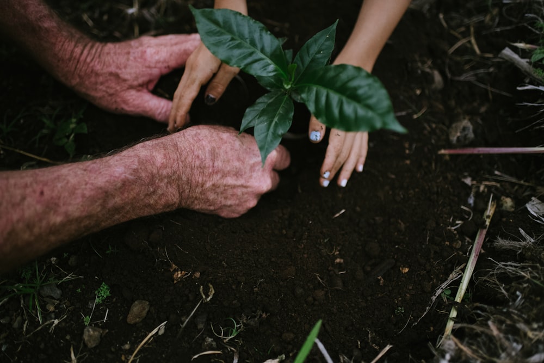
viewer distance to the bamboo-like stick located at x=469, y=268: 652 mm
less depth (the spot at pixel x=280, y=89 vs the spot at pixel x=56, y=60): The spot at pixel x=280, y=89
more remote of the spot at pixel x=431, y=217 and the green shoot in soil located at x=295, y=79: The spot at pixel x=431, y=217
